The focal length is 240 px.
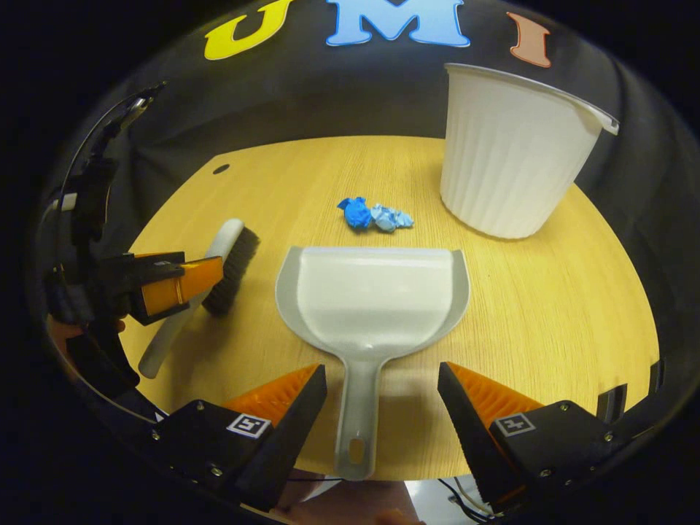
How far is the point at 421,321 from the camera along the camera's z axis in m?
0.224

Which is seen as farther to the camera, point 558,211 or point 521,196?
point 558,211

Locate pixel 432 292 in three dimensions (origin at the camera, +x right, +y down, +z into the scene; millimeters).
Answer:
(89, 37, 241)

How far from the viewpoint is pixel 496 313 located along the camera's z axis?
21.6 cm

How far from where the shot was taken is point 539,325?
0.195 m

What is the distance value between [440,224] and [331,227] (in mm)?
153

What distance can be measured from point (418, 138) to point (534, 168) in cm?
40.2

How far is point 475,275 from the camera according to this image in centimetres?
25.0

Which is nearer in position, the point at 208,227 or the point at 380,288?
the point at 380,288

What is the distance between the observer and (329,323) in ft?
0.777

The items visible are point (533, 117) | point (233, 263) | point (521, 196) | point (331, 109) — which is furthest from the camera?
point (331, 109)

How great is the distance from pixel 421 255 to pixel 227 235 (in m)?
0.238

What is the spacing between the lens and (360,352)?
21.4 centimetres

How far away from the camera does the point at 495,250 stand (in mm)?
267

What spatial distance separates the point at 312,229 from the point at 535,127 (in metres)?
0.308

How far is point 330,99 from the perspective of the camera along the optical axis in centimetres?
46.1

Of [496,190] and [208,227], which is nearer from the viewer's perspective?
[496,190]

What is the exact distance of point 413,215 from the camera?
0.321 meters

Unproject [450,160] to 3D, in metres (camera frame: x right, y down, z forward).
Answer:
(0.123, -0.151, 0.253)

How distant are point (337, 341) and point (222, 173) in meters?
0.550

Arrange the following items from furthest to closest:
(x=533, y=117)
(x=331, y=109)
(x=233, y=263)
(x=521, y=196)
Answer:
(x=331, y=109), (x=233, y=263), (x=521, y=196), (x=533, y=117)

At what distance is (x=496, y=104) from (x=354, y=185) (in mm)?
275

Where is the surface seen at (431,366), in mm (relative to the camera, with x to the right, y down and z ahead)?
(76, 115, 196)
